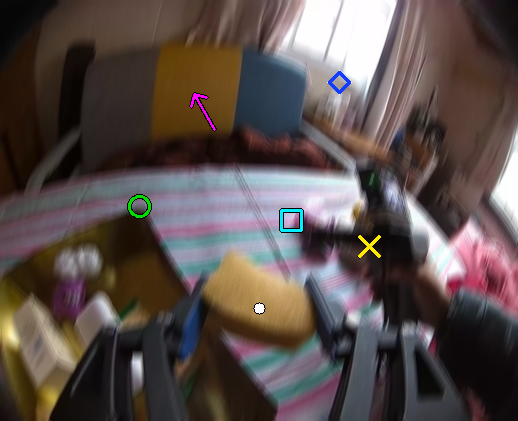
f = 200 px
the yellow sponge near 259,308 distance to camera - 9.6 centimeters
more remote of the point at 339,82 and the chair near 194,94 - the point at 339,82
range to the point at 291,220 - 36.3 centimeters
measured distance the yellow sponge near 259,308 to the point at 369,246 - 13.7 centimeters
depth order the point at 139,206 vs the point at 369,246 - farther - the point at 139,206
